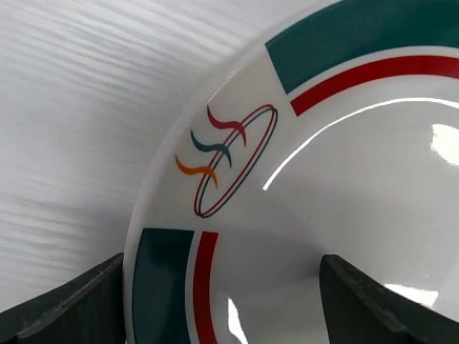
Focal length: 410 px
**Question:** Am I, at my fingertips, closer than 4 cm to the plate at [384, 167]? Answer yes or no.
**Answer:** no

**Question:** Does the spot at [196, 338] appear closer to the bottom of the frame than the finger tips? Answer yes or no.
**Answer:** yes

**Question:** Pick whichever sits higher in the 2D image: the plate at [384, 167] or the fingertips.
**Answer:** the plate at [384, 167]

